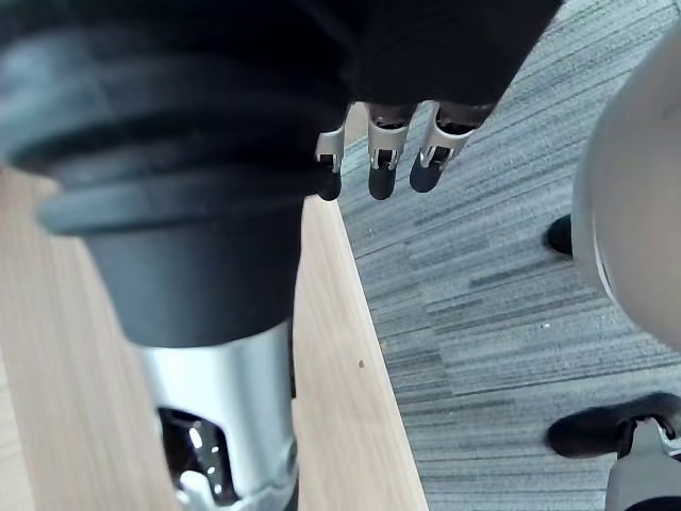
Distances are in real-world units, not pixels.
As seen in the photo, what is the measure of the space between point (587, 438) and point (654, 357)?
155 mm

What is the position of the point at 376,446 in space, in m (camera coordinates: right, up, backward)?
(0.089, -0.338, -0.610)

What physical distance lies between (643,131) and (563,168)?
1.474ft

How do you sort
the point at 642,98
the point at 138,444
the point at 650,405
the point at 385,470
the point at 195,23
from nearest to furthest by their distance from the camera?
1. the point at 195,23
2. the point at 642,98
3. the point at 138,444
4. the point at 650,405
5. the point at 385,470

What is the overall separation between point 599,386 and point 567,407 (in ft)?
0.188

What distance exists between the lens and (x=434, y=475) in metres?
0.622

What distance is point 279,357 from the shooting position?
0.065 meters

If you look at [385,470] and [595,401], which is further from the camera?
[385,470]

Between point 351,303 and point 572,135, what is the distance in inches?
18.29

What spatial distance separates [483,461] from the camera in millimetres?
578

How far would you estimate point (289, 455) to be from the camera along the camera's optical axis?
2.80 inches

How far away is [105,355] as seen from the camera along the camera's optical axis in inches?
13.61

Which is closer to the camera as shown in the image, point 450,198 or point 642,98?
point 642,98

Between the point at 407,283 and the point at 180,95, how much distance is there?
0.628 m

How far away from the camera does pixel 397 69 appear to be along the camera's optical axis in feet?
0.204

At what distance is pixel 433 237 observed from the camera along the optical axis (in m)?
0.616

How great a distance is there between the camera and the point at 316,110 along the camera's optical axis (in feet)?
0.179

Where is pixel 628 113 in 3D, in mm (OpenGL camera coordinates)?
(144, 75, -151)

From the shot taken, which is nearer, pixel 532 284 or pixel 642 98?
pixel 642 98

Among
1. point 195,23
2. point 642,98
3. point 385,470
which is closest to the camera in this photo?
point 195,23

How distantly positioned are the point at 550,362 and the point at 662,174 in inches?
19.13

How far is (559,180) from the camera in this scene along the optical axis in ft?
1.698

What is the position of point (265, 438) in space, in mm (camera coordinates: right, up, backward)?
(-13, -34, -64)
